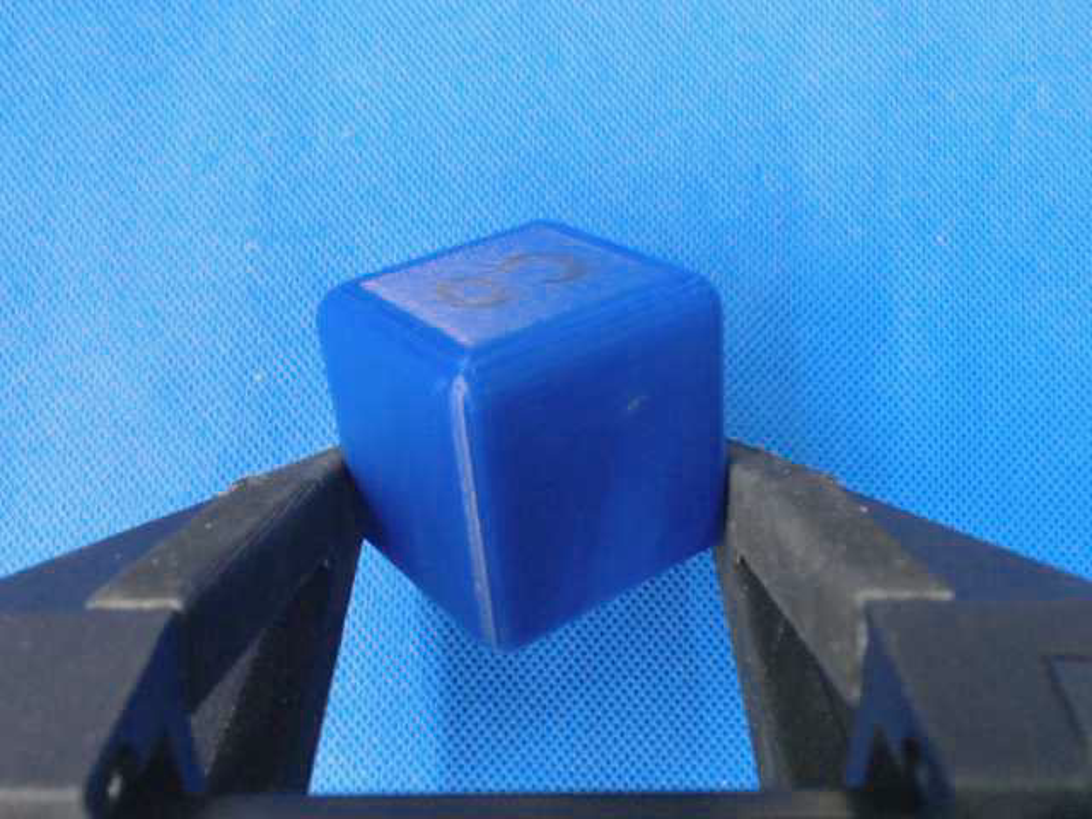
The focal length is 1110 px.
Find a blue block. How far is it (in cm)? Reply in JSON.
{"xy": [524, 376], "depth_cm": 10.3}
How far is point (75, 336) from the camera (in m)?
0.184
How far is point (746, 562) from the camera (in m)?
0.128
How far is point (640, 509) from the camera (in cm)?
12.0
